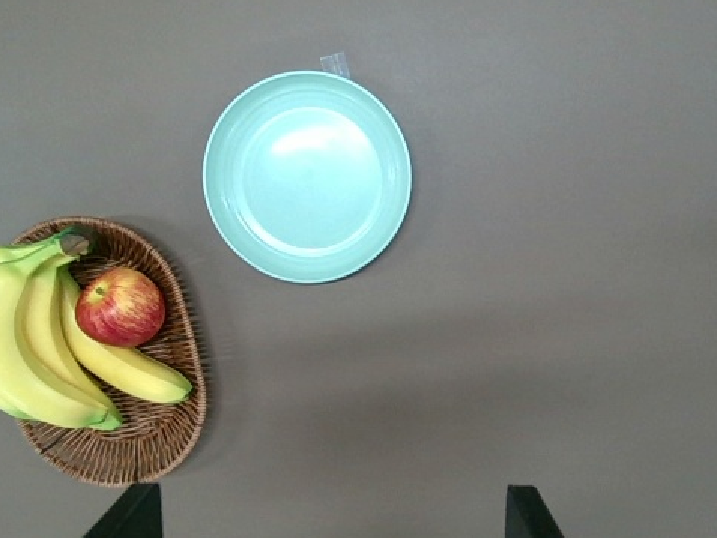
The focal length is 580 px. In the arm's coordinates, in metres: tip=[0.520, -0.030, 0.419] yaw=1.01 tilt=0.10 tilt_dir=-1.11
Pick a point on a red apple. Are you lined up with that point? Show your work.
Red apple: at (119, 311)
Where the gripper would land: (386, 264)
Offset right in the image ≈ -0.239 m
Offset up in the image ≈ -0.031 m
Image right, in the arm's axes = (cos(yaw), sin(yaw)) = (cos(1.01), sin(1.01)) = (0.532, 0.847)
Image up, in the arm's axes = (-sin(yaw), cos(yaw)) = (-0.847, 0.532)
Move = offset right · image right + offset up · image up = -0.239 · (0.532, 0.847) + (-0.031) · (-0.847, 0.532) = (-0.101, -0.219) m
Target = tip + move = (0.520, -0.030) + (-0.101, -0.219) = (0.419, -0.249) m
Distance to move = √((-0.101)² + (-0.219)²) = 0.241 m
Lined up (within 0.02 m)? 0.241 ≥ 0.02, so no
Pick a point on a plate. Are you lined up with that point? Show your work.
Plate: at (305, 157)
Where the gripper would land: (386, 264)
Offset right in the image ≈ -0.077 m
Offset up in the image ≈ 0.105 m
Image right, in the arm's axes = (cos(yaw), sin(yaw)) = (cos(1.01), sin(1.01)) = (0.532, 0.847)
Image up, in the arm's axes = (-sin(yaw), cos(yaw)) = (-0.847, 0.532)
Move = offset right · image right + offset up · image up = -0.077 · (0.532, 0.847) + 0.105 · (-0.847, 0.532) = (-0.130, -0.009) m
Target = tip + move = (0.520, -0.030) + (-0.130, -0.009) = (0.390, -0.039) m
Distance to move = √((-0.130)² + (-0.009)²) = 0.130 m
Lined up (within 0.02 m)? 0.130 ≥ 0.02, so no
